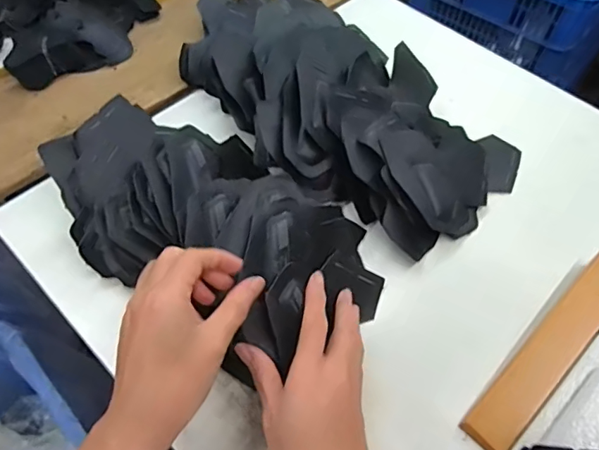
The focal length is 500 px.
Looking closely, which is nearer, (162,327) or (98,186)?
(162,327)

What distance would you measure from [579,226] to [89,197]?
0.452 metres

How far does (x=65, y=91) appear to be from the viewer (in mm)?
555

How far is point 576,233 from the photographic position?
48.8 cm

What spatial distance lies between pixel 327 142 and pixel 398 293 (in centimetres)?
14.6

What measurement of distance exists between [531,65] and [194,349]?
1.190 m

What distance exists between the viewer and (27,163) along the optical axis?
1.610ft

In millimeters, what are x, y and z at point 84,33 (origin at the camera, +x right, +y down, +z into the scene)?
(-254, -225, 601)

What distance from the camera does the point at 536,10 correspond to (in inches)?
44.54

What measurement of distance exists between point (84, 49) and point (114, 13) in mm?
72

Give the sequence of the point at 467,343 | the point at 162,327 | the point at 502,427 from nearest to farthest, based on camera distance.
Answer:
the point at 162,327
the point at 502,427
the point at 467,343

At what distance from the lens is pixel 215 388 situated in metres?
0.369

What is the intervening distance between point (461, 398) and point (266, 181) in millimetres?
216

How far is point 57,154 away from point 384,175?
27.1 cm

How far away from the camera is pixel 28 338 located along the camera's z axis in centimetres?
61.1

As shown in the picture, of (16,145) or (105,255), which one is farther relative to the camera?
(16,145)

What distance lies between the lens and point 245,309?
1.068ft

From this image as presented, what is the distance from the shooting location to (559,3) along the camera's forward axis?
1.092 metres

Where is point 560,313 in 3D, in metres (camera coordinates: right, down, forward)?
(0.206, 0.070, 0.396)

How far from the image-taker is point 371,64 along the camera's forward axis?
1.625 ft

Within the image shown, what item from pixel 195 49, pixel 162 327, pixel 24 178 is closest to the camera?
pixel 162 327

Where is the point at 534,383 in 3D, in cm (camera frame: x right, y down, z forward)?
(17.3, 11.7, 36.8)

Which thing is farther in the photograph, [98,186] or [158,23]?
[158,23]
